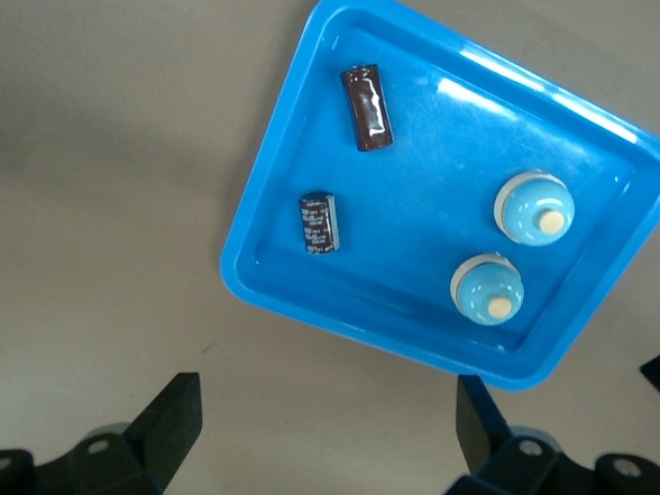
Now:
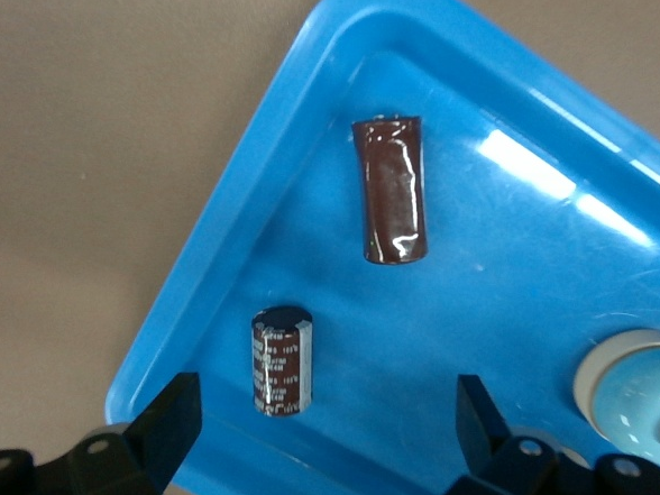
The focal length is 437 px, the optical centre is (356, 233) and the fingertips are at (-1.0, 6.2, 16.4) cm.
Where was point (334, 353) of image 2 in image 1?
[349, 217]
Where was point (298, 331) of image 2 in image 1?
[327, 200]
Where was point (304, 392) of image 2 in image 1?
[335, 238]
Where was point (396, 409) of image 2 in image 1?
[391, 245]
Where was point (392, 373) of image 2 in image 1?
[385, 222]
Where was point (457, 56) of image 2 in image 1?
[392, 28]
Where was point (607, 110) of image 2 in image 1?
[478, 46]
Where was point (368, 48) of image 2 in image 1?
[342, 28]
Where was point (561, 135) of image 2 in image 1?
[458, 63]
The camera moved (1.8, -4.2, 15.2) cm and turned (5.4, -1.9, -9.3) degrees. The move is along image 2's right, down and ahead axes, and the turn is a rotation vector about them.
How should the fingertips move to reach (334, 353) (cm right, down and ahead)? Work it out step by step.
Same point in image 1: (349, 217)
Lens distortion: small
Without the rotation = (349, 217) rotated by (-5.4, 1.9, 9.3) degrees = (363, 258)
Disparity in y = 258 - 353 = -95 px
Pixels from centre = 258 - 233 = 25 px
Depth = (focal length * move down - pixels from centre * move ahead) / disparity = (437 * (-4.2) - 25 * 15.2) / (-95) = (-1835.4 - 380) / (-95) = -2215.4 / (-95) = 23.3 cm
Right of the camera = (x - centre x) * depth / focal length = (334 - 356) * 23.3 / 437 = -1.2 cm
Down from the camera = (y - centre y) * depth / focal length = (353 - 233) * 23.3 / 437 = 6.4 cm
Offset = (right, down, depth) - fingertips = (-1.2, 6.4, 23.3) - (-1.0, 6.2, 16.4) = (-0.2, 0.2, 6.9) cm
Between the fingers? no
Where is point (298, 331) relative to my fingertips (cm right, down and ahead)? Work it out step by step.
Same point in image 1: (327, 200)
Lens distortion: small
Without the rotation = (327, 200) rotated by (-5.4, 1.9, 9.3) degrees = (344, 238)
Disparity in y = 238 - 331 = -93 px
Pixels from centre = 238 - 233 = 5 px
Depth = (focal length * move down - pixels from centre * move ahead) / disparity = (437 * (-4.2) - 5 * 15.2) / (-93) = (-1835.4 - 76) / (-93) = -1911.4 / (-93) = 20.6 cm
Right of the camera = (x - centre x) * depth / focal length = (298 - 356) * 20.6 / 437 = -2.7 cm
Down from the camera = (y - centre y) * depth / focal length = (331 - 233) * 20.6 / 437 = 4.6 cm
Offset = (right, down, depth) - fingertips = (-2.7, 4.6, 20.6) - (-1.0, 6.2, 16.4) = (-1.7, -1.6, 4.2) cm
Between the fingers? no
